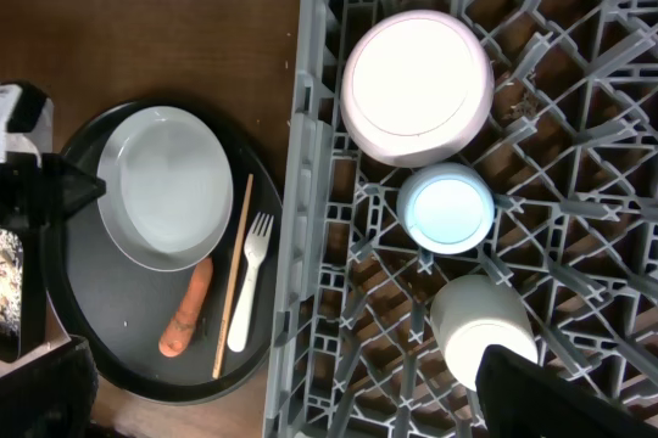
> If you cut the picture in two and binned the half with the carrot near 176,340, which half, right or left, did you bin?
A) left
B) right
A) left
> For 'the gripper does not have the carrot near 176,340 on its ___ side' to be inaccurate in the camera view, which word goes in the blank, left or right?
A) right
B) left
B) left
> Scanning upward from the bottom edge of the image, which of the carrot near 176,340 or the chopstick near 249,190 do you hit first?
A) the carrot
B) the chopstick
A) the carrot
